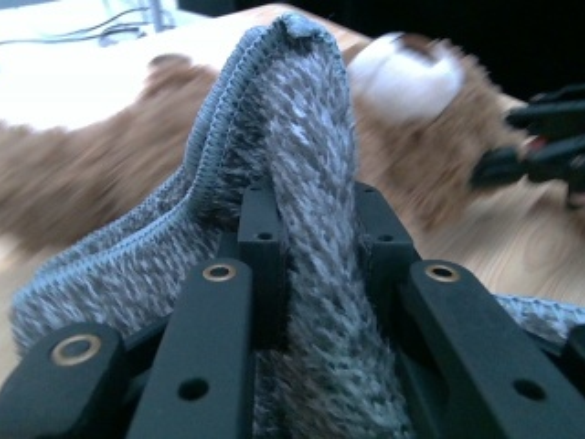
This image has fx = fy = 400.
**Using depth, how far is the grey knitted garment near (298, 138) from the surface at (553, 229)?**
11.5 inches.

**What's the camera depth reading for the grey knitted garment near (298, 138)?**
3.6 inches.

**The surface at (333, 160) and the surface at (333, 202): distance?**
0.4 inches.

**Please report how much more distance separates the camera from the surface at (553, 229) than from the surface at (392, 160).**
3.3 inches.

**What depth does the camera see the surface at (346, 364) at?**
3.0 inches.

